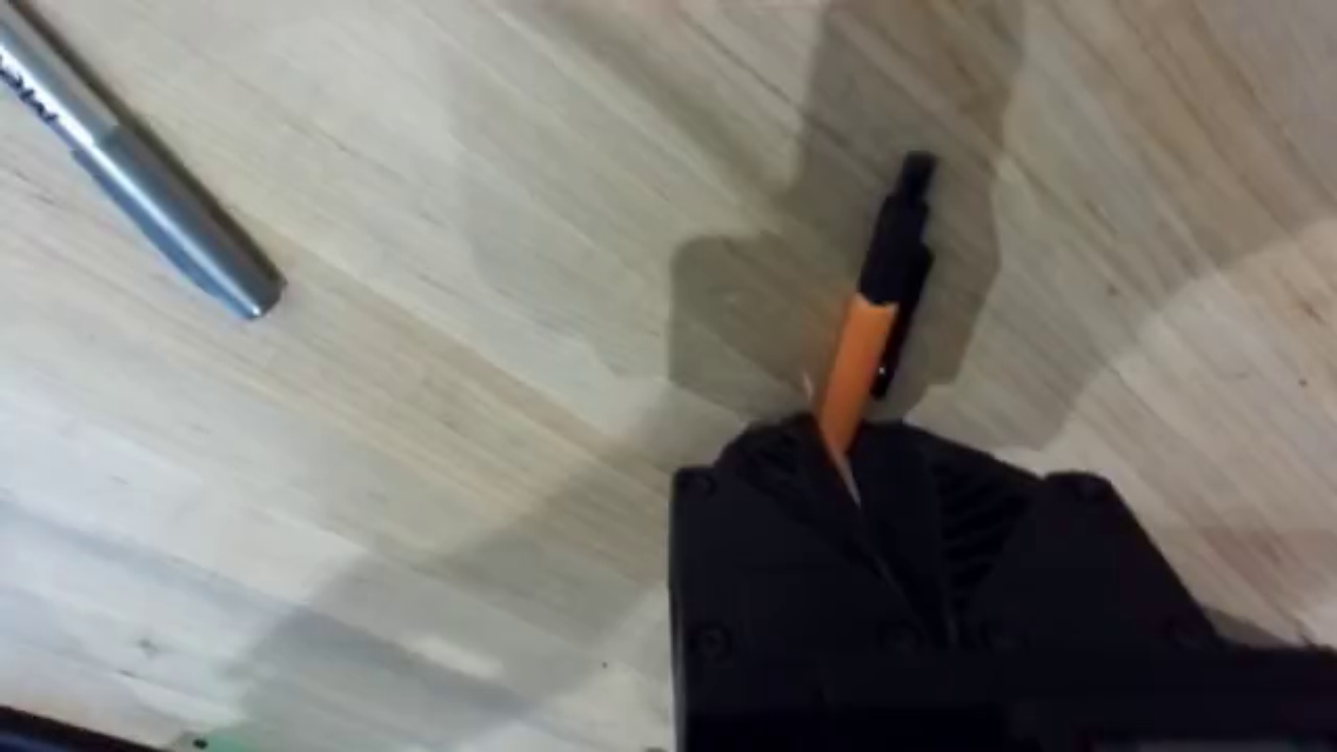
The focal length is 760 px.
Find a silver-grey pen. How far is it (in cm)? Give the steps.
Pixel: (145, 178)
Endpoints: (100, 188), (155, 136)
Size in pixels = √((155 − 100)² + (188 − 136)²) = 76 px
True size ≈ 1.5 cm
Distance from the camera = focal length × true size / size in pixels = 760 × 1.5 / 76 = 15.0 cm
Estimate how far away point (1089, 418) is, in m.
0.20
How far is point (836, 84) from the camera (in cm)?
14.7
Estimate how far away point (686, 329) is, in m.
0.18
